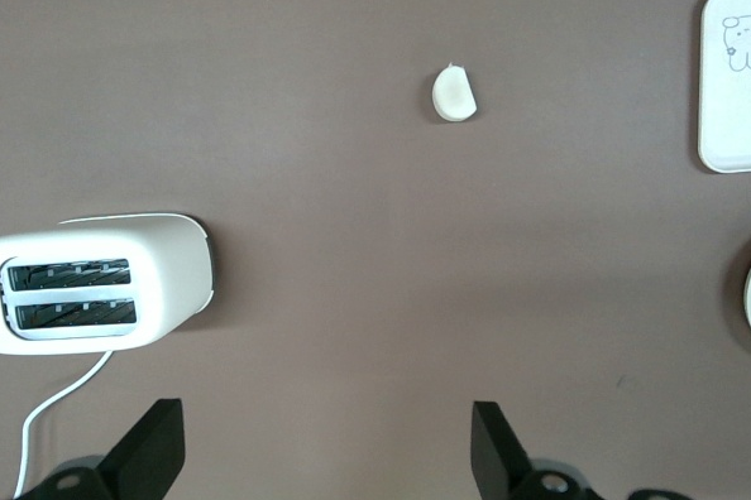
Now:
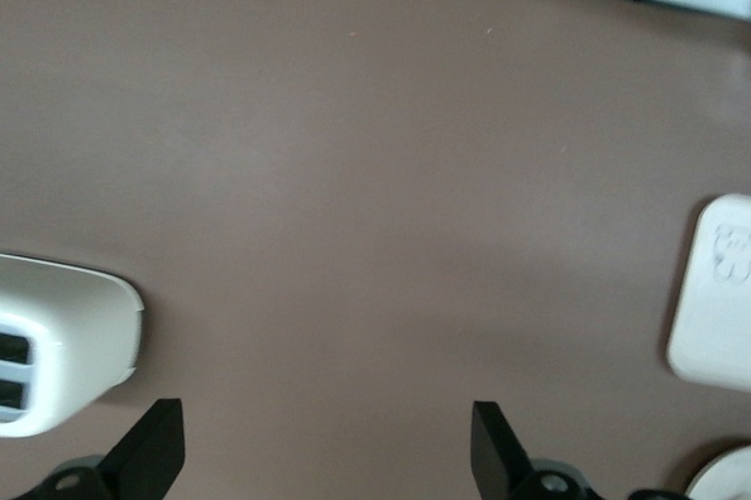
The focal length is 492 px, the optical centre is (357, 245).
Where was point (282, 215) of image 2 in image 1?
[308, 121]
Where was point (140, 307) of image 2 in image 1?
[205, 235]
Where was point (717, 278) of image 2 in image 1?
[733, 72]
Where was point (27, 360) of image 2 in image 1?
[128, 279]
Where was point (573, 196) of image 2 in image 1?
[572, 31]
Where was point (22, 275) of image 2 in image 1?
[102, 225]
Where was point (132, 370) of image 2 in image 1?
[212, 292]
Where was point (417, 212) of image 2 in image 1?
[429, 86]
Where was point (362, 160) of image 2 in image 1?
[367, 52]
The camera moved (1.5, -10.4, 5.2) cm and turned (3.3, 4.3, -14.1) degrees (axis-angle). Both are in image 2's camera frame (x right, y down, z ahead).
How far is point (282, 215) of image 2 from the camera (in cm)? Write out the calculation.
Same point in image 1: (308, 121)
Lens distortion: small
Corrected for the turn = (308, 121) rotated by (-3.3, -4.3, 14.1) degrees = (300, 137)
Disparity in y = 137 − 215 = -78 px
Pixels from centre = 137 − 245 = -108 px
Depth = (focal length × move down − pixels from centre × move ahead) / disparity = (492 × (-10.4) − (-108) × 5.2) / (-78) = (-5116.8 − (-561.6)) / (-78) = -4555.2 / (-78) = 58.4 cm
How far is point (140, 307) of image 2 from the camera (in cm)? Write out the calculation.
Same point in image 1: (205, 235)
Lens distortion: small
Corrected for the turn = (205, 235) rotated by (-3.3, -4.3, 14.1) degrees = (168, 221)
Disparity in y = 221 − 307 = -86 px
Pixels from centre = 221 − 245 = -24 px
Depth = (focal length × move down − pixels from centre × move ahead) / disparity = (492 × (-10.4) − (-24) × 5.2) / (-86) = (-5116.8 − (-124.8)) / (-86) = -4992 / (-86) = 58.0 cm
